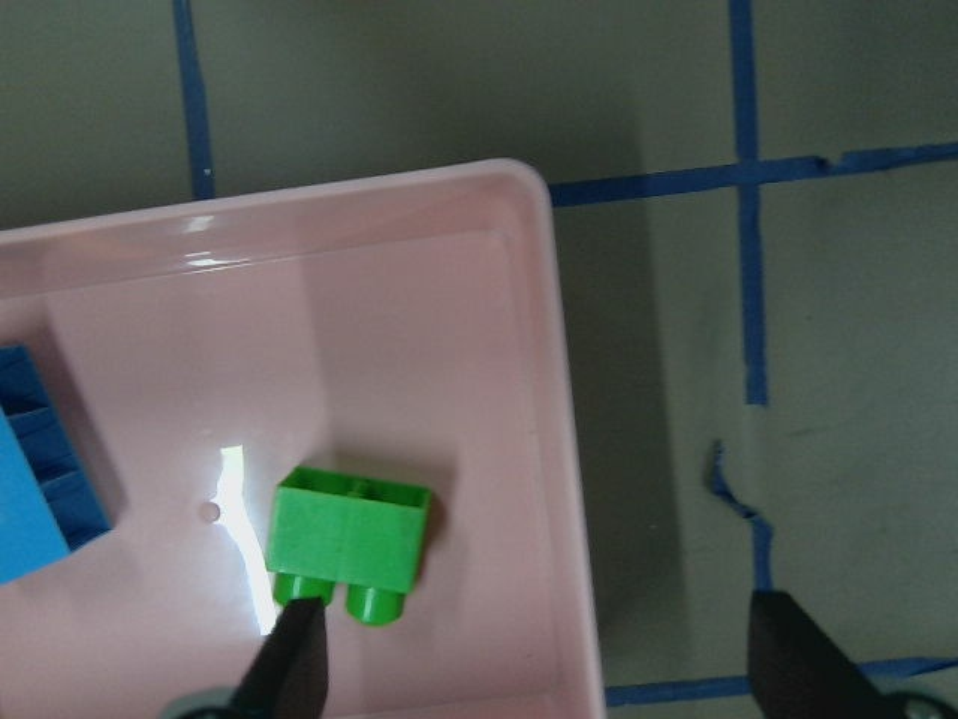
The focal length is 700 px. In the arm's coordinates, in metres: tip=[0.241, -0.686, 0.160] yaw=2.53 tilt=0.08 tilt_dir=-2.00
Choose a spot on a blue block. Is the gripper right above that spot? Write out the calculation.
Blue block: at (51, 513)
Going straight down, the gripper lands at: (514, 473)
Error right in the image: about -0.195 m
Error up in the image: about -0.005 m
Image right, in the arm's axes = (cos(yaw), sin(yaw)) = (cos(2.53), sin(2.53)) = (-0.819, 0.574)
Image up, in the arm's axes = (-sin(yaw), cos(yaw)) = (-0.574, -0.819)
Move = error right * image right + error up * image up = -0.195 * (-0.819, 0.574) + (-0.005) * (-0.574, -0.819) = (0.163, -0.108) m
Target = tip + move = (0.241, -0.686) + (0.163, -0.108) = (0.404, -0.794) m
Distance to move = sqrt(0.163^2 + (-0.108)^2) = 0.196 m
Lined up (within 0.02 m)? 0.196 >= 0.02, so no
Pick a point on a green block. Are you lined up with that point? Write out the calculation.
Green block: at (340, 531)
Going straight down, the gripper lands at: (514, 473)
Error right in the image: about -0.074 m
Error up in the image: about -0.015 m
Image right, in the arm's axes = (cos(yaw), sin(yaw)) = (cos(2.53), sin(2.53)) = (-0.819, 0.574)
Image up, in the arm's axes = (-sin(yaw), cos(yaw)) = (-0.574, -0.819)
Move = error right * image right + error up * image up = -0.074 * (-0.819, 0.574) + (-0.015) * (-0.574, -0.819) = (0.069, -0.030) m
Target = tip + move = (0.241, -0.686) + (0.069, -0.030) = (0.310, -0.716) m
Distance to move = sqrt(0.069^2 + (-0.030)^2) = 0.075 m
Lined up (within 0.02 m)? 0.075 >= 0.02, so no
